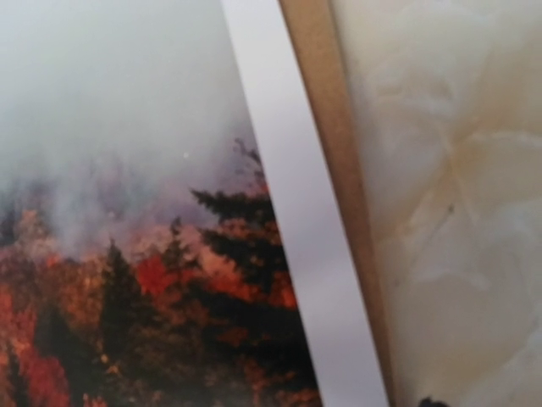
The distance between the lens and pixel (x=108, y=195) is 131mm.
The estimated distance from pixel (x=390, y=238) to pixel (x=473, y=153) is 29mm.
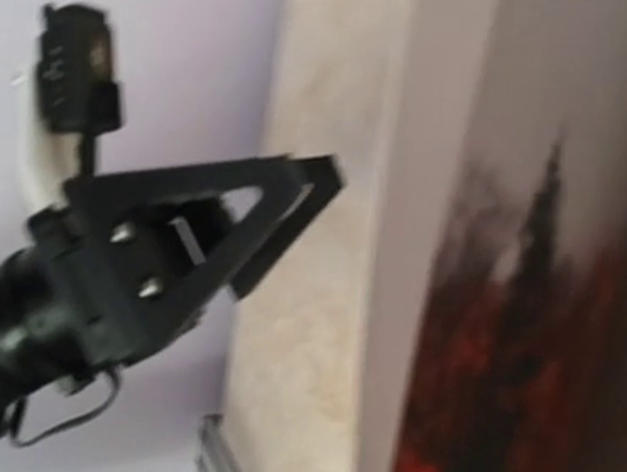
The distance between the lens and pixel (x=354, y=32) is 511mm.
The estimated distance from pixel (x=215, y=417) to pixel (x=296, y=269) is 227mm.
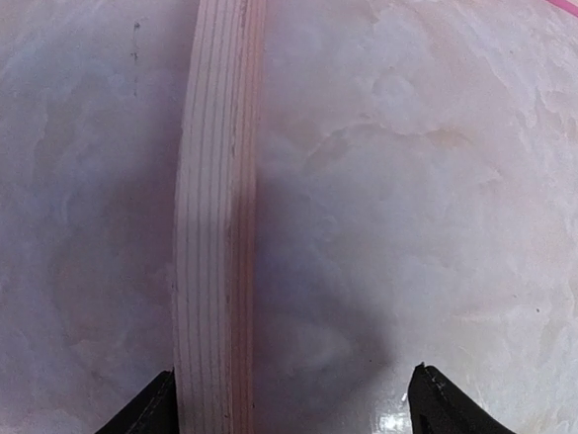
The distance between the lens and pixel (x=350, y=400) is 103mm.
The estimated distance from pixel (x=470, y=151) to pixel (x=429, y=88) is 28mm.
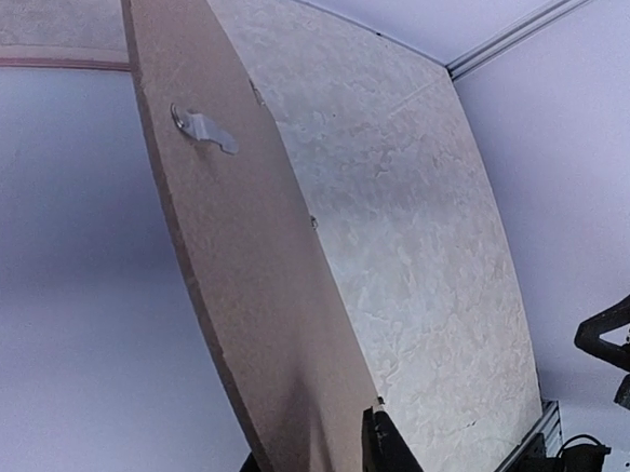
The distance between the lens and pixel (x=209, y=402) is 253mm.
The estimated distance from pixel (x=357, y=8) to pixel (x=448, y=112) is 246mm.
